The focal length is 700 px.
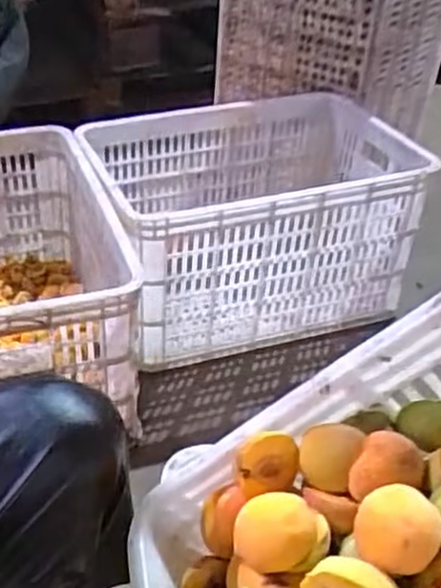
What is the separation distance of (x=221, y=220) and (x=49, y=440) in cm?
60.7

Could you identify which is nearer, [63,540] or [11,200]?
[63,540]

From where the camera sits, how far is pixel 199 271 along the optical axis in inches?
41.29

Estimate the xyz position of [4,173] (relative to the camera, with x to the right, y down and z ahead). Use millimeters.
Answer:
(-369, -204, 1176)

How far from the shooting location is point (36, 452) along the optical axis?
429 mm

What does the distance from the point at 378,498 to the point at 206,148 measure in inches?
37.91

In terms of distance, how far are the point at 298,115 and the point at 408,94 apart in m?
0.26

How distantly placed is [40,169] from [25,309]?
48.5 cm

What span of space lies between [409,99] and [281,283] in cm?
57.1

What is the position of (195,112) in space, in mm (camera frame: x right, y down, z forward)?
(-49, -317, 1276)

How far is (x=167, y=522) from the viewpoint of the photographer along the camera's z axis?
0.54 meters

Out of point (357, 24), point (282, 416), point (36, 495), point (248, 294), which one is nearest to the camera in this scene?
point (36, 495)

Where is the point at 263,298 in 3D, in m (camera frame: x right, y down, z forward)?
(0.066, 0.010, 1.136)

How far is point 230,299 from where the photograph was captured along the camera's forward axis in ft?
3.67

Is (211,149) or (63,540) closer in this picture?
(63,540)

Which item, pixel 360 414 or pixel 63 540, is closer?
pixel 63 540

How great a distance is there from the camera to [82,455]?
44.1 centimetres

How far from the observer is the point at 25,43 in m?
1.69

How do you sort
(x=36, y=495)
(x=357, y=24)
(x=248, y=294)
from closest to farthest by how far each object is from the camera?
(x=36, y=495)
(x=248, y=294)
(x=357, y=24)

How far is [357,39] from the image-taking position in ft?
4.16

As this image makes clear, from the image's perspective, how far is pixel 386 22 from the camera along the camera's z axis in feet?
4.13

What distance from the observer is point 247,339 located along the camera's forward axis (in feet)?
3.96

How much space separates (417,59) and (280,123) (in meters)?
0.29
